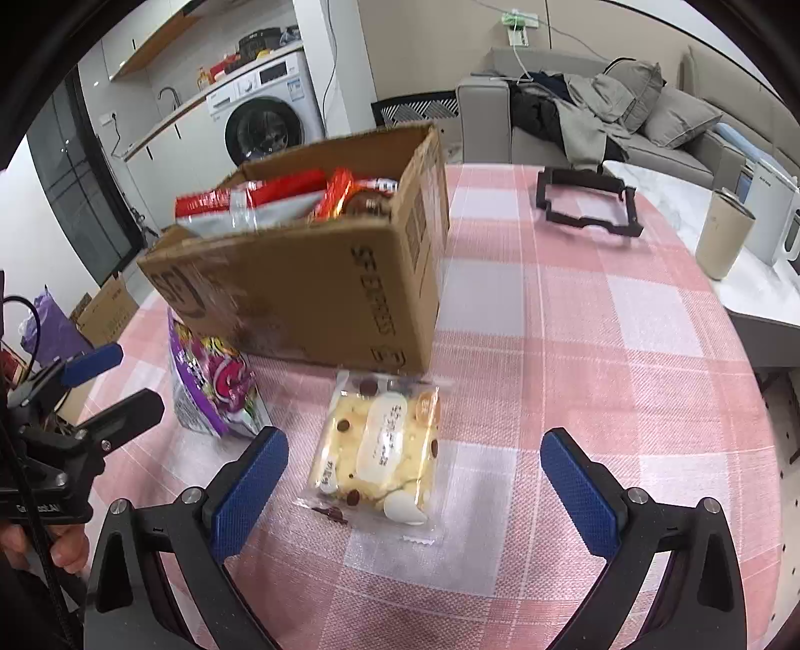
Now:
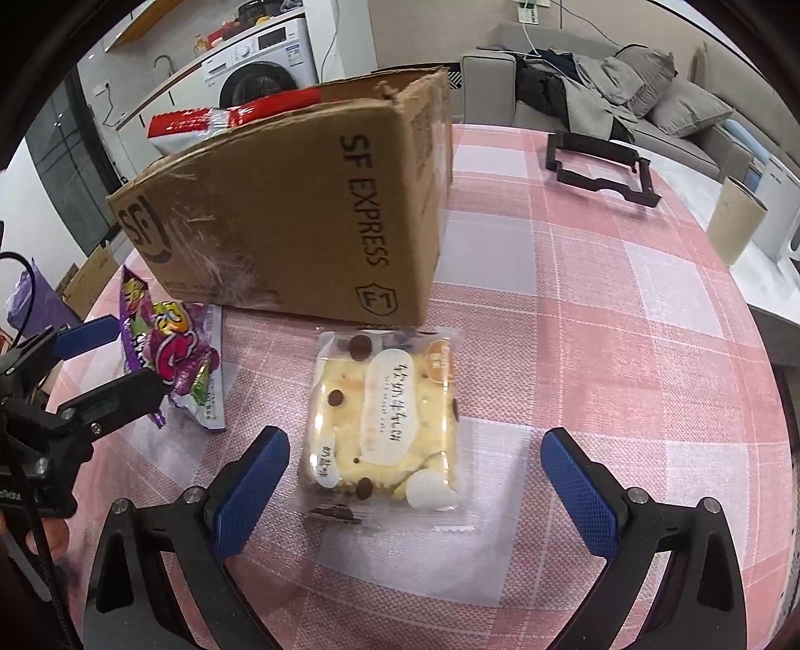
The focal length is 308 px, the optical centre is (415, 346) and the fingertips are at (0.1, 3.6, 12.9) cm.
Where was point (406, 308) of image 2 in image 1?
[411, 362]
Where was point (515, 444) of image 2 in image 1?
[501, 462]
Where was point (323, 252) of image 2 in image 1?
[342, 323]
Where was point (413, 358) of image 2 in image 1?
[407, 402]
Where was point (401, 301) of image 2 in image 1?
[407, 357]
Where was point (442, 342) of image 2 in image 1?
[432, 393]
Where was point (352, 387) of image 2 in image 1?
[358, 418]
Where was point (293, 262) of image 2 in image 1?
[318, 328]
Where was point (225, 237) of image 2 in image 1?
[255, 306]
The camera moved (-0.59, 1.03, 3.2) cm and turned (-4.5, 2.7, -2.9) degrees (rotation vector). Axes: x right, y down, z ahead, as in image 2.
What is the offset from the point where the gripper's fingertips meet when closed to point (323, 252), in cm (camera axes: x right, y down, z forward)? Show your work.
Match in image 1: (342, 323)
Lens distortion: too large to triangulate
Depth: about 10.9 cm
Right of the camera: about -3.5 cm
Down from the camera: about -3.6 cm
Offset = (right, down, depth) - fingertips = (-3.5, -3.6, 10.9) - (0.1, 3.6, 12.9) = (-3.6, -7.2, -2.0) cm
Between the fingers? no
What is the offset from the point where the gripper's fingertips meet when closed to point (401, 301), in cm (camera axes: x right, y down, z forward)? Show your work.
Match in image 1: (407, 357)
Lens distortion: small
Corrected for the turn = (407, 357) rotated by (4.5, -2.7, 2.9) degrees = (393, 332)
Shift in y = 332 - 301 = 31 px
Pixels from centre = 332 - 346 = -14 px
Depth = (focal length * move down - pixels from centre * move ahead) / shift = (308 * 1.03 - (-14) * 3.2) / 31 = (317.24 - (-44.8)) / 31 = 362.04 / 31 = 11.7 cm
Right of the camera = (x - centre x) * depth / focal length = (401 - 415) * 11.7 / 308 = -0.5 cm
Down from the camera = (y - centre y) * depth / focal length = (301 - 346) * 11.7 / 308 = -1.7 cm
Offset = (right, down, depth) - fingertips = (-0.5, -1.7, 11.7) - (0.1, 3.6, 12.9) = (-0.6, -5.3, -1.2) cm
Between the fingers? no
